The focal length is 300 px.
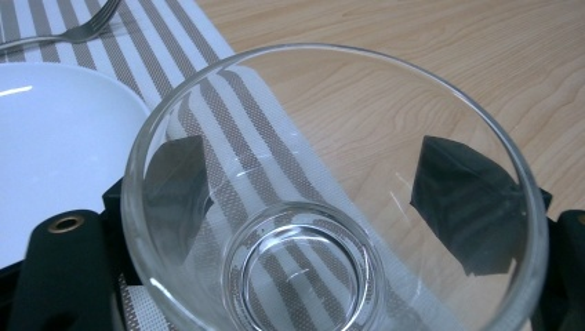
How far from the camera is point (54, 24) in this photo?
0.264 metres

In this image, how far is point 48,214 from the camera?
0.536ft

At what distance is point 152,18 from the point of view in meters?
0.276

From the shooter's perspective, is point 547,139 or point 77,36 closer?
point 547,139

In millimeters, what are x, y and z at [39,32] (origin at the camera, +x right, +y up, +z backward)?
(-218, 115, -256)

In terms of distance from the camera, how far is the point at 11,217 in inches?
6.34

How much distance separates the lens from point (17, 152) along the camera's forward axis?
7.21 inches

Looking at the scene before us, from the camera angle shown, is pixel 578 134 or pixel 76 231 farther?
pixel 578 134

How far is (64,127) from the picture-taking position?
19.5cm

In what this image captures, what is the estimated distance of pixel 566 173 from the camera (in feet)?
0.673

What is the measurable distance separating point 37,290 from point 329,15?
31.2 centimetres

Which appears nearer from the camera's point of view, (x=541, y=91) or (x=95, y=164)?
(x=95, y=164)

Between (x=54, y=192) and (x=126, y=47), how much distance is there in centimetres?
14.0

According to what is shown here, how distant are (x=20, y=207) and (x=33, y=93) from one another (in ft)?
0.289

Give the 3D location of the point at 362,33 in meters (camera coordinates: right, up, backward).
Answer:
(0.066, 0.126, -0.285)

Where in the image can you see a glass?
(324, 200)

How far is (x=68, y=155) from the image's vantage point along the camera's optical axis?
18.5cm
